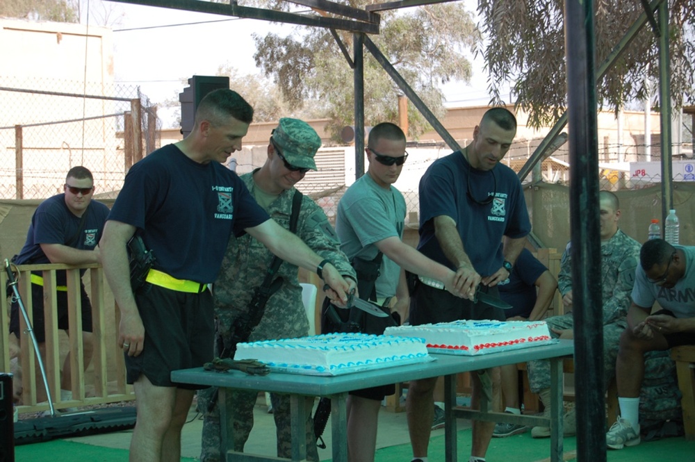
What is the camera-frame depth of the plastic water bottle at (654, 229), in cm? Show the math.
Opposite edges: (653, 218), (654, 239)
True size parallel to the image plane ≈ 17.0 cm
Apparent size = √((654 - 653)² + (239 - 218)²) = 21 px
Focal length ≈ 900 px
Distance from the camera = focal length · true size / apparent size = 900 · 17.0 / 21 = 728.6 cm
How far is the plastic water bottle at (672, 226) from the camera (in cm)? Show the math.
Opposite edges: (673, 208), (671, 244)
True size parallel to the image plane ≈ 27.5 cm
Apparent size = √((673 - 671)² + (244 - 208)²) = 36 px
Distance from the camera = focal length · true size / apparent size = 900 · 27.5 / 36 = 687.5 cm
